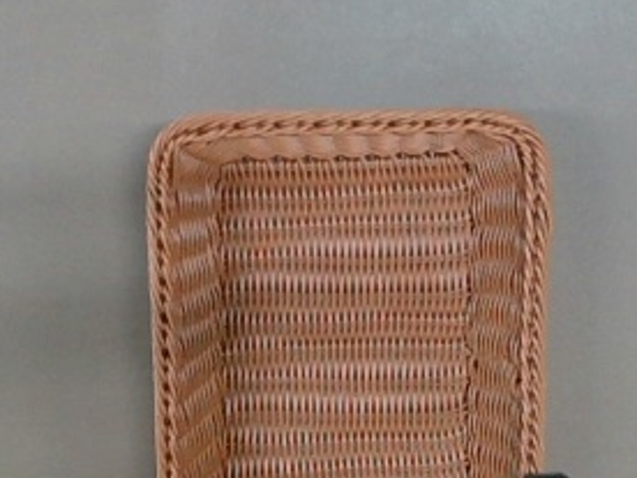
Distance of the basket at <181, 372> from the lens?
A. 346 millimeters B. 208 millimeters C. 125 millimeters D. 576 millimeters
D.
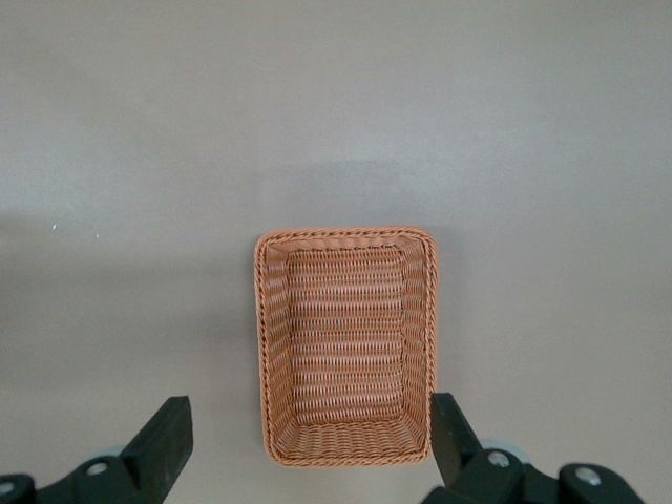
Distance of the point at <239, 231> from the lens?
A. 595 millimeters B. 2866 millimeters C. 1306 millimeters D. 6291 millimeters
A.
